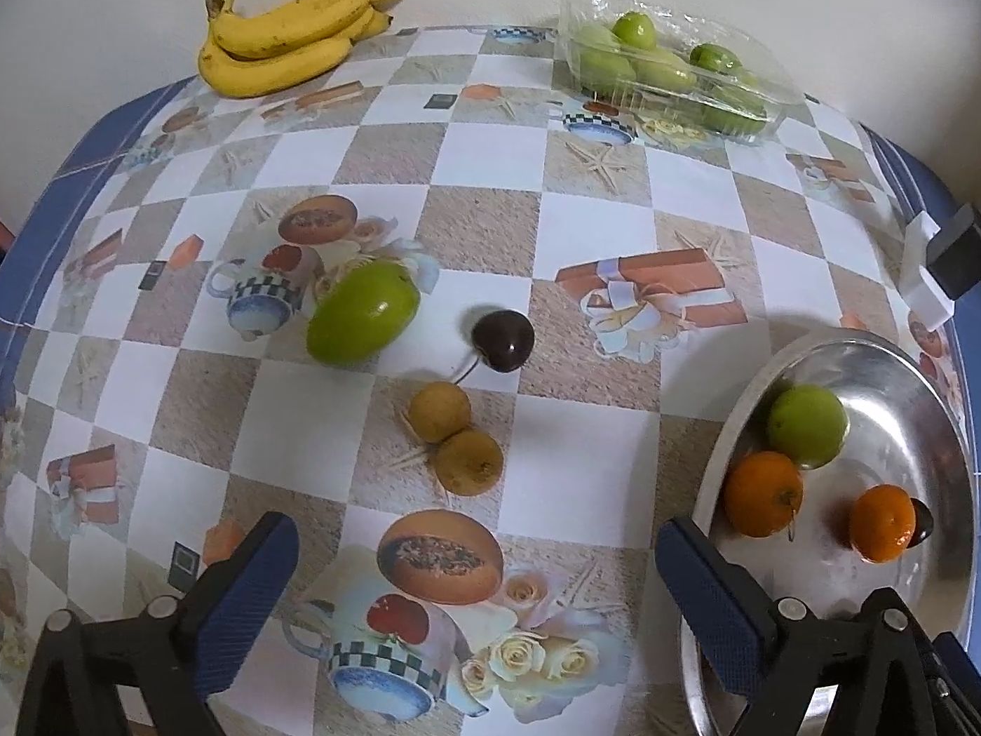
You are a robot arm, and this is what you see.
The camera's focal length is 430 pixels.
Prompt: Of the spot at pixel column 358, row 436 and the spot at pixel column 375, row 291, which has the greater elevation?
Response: spot at pixel column 375, row 291

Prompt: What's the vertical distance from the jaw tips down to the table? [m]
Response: 0.047

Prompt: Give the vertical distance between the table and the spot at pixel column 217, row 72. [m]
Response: 0.036

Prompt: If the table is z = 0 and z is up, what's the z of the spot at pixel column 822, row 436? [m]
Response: 0.032

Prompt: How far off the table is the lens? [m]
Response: 0.182

